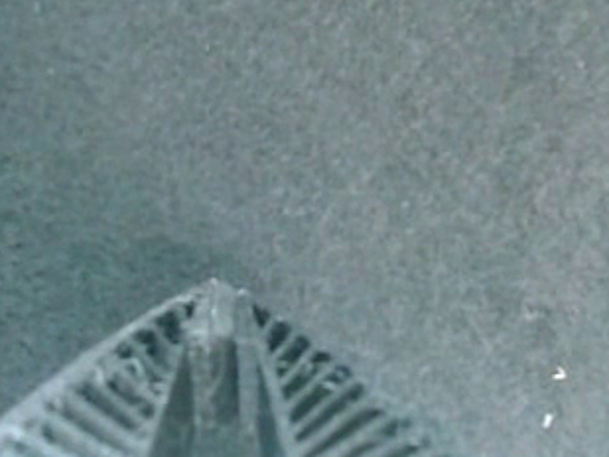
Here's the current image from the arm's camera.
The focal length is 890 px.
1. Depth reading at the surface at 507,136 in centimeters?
14.8 cm
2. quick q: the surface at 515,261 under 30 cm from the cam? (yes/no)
yes
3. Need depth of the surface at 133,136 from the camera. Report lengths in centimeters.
15.1 cm
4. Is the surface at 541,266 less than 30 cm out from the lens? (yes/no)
yes
